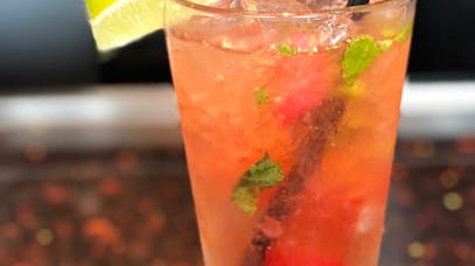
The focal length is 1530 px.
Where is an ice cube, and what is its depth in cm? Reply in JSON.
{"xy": [264, 4], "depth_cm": 47.3}
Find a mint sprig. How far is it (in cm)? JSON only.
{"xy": [256, 183], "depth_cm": 47.4}
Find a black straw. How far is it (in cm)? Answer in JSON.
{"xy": [301, 166], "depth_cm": 47.2}
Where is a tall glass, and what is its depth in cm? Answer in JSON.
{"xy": [292, 188], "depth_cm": 47.4}
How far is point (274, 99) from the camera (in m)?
0.466
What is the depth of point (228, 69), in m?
0.469
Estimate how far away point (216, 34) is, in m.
0.466
